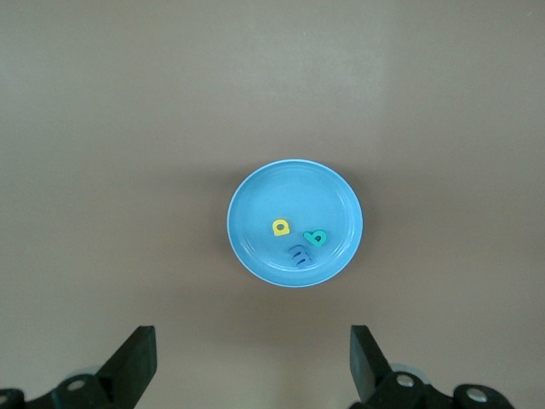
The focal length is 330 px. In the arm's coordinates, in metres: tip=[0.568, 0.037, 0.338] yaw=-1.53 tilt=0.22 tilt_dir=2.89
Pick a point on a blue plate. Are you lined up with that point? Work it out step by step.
Blue plate: pixel (289, 183)
Going straight down, the gripper lands at: (282, 183)
Error right in the image ≈ 0.011 m
Error up in the image ≈ 0.000 m
Image right, in the arm's axes = (cos(yaw), sin(yaw)) = (cos(-1.53), sin(-1.53)) = (0.041, -0.999)
Image up, in the arm's axes = (-sin(yaw), cos(yaw)) = (0.999, 0.041)
Move = error right · image right + error up · image up = 0.011 · (0.041, -0.999) + 0.000 · (0.999, 0.041) = (0.000, -0.011) m
New position = tip + move = (0.568, 0.037) + (0.000, -0.011) = (0.568, 0.026) m
Distance to move = √(0.000² + (-0.011)²) = 0.011 m
Lined up (within 0.02 m)? 0.011 < 0.02, so yes
